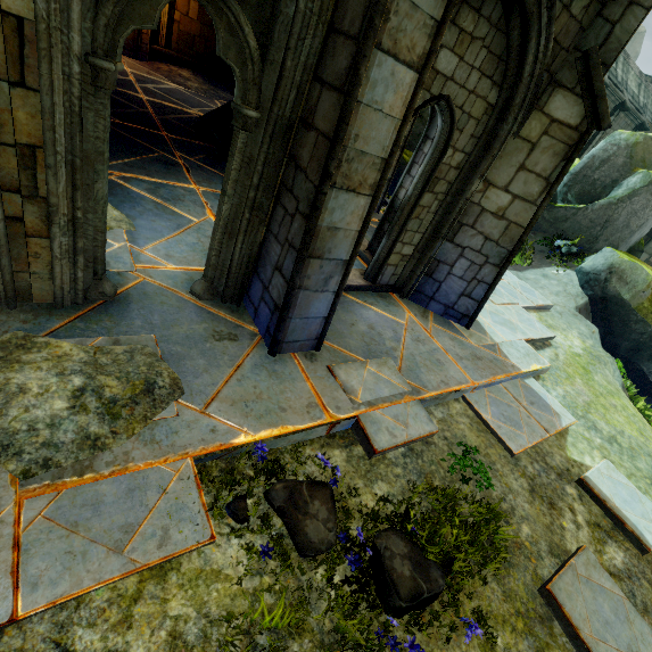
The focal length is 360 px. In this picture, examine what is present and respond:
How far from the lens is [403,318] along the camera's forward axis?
6239mm

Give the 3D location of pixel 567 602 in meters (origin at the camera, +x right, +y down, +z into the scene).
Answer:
(2.32, 2.66, 3.38)

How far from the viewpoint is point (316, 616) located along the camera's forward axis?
2.39m

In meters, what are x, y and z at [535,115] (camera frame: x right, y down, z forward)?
(2.90, -2.91, 5.03)

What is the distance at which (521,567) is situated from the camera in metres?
3.62

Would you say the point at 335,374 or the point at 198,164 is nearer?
the point at 335,374

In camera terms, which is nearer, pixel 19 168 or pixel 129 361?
pixel 19 168

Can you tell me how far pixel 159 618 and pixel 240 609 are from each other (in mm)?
496

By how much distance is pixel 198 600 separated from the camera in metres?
2.35

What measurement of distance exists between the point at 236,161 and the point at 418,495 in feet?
12.9

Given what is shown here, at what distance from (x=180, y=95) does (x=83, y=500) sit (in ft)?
43.0

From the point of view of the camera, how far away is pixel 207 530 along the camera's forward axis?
2650 millimetres

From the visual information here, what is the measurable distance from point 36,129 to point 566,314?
12.2 metres

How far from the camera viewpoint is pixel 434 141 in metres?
5.17

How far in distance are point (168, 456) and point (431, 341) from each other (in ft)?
14.3

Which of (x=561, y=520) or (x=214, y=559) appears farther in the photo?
(x=561, y=520)

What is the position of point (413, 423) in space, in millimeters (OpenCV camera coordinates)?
(1071, 1193, 4370)

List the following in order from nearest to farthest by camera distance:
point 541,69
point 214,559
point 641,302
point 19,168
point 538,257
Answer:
point 214,559
point 19,168
point 541,69
point 641,302
point 538,257

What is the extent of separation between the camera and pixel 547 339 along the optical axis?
8375 millimetres

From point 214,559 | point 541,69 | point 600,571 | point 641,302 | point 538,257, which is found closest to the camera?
point 214,559

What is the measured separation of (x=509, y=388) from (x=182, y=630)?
5569 millimetres

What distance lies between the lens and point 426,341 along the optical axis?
233 inches

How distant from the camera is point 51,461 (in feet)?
8.57
